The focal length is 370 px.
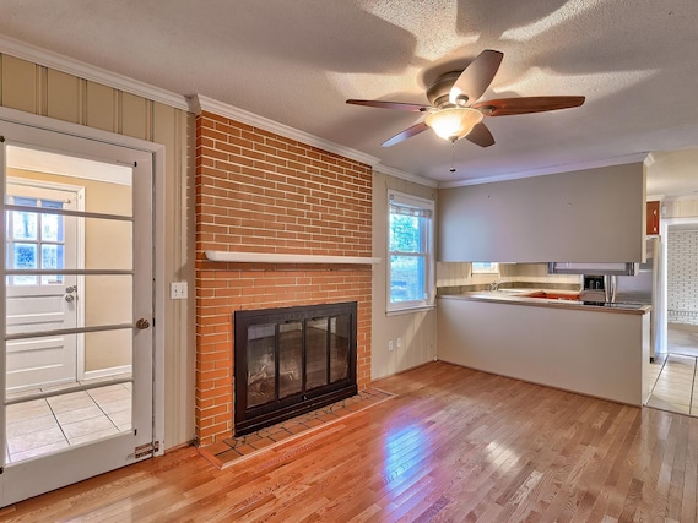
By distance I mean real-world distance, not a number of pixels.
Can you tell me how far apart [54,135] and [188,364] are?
163cm

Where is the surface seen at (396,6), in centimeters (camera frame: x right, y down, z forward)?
(20, -108, 155)

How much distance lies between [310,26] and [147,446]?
2690mm

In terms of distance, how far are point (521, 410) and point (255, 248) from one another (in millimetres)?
2776

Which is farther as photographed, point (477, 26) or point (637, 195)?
point (637, 195)

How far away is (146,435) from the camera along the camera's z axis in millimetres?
2436

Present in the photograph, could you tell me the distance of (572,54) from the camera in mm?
1864

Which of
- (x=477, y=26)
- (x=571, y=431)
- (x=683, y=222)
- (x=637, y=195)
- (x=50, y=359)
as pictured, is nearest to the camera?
(x=477, y=26)

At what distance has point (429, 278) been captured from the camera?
486 centimetres

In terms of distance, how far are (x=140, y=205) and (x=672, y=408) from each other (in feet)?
15.9

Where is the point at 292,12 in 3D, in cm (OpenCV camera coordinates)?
(-25, -109, 161)

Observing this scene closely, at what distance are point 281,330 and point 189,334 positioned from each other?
74cm

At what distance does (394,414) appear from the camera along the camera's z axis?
10.6 ft

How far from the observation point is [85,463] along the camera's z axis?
2.20 metres

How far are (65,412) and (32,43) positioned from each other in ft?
6.70

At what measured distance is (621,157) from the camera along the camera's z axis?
3539 millimetres

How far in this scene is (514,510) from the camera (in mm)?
1985

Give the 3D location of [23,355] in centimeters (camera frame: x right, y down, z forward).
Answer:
(-178, 52, 203)

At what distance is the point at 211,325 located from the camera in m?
2.64

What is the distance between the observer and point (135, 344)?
239 cm

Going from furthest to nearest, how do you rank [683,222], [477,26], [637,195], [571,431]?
[683,222] > [637,195] > [571,431] > [477,26]

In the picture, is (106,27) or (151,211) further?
(151,211)
